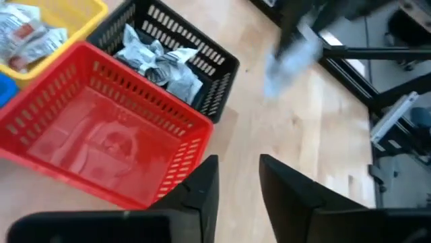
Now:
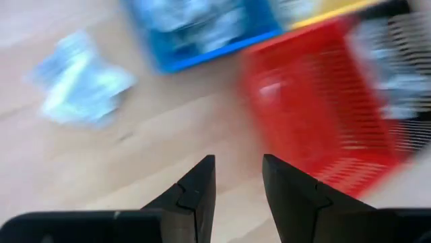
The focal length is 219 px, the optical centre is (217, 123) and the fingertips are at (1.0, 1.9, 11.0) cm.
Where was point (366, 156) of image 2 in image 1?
[191, 136]
